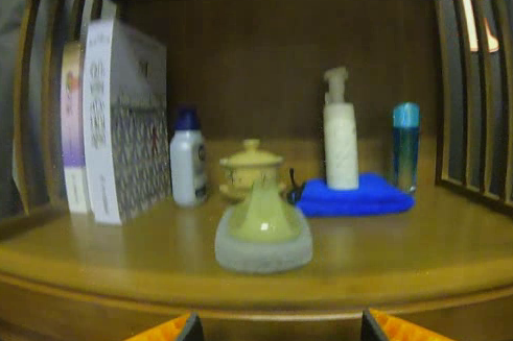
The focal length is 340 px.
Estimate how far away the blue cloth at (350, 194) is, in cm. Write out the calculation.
Real span ~ 11.6 cm
Opposite edges: (302, 196), (404, 193)
Span in the image = sqrt((404 - 302)**2 + (196 - 193)**2) = 102 px
Distance = focal length * real span / span in the image = 340 * 11.6 / 102 = 38.7 cm
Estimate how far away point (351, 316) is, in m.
0.177
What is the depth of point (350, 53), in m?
0.500
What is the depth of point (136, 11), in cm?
49.1
